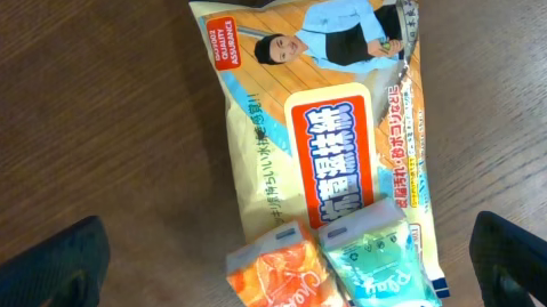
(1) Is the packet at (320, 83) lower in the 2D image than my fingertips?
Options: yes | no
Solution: no
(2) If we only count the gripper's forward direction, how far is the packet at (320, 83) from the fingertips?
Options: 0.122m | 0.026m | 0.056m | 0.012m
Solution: 0.122m
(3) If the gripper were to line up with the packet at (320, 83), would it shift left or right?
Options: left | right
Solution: right
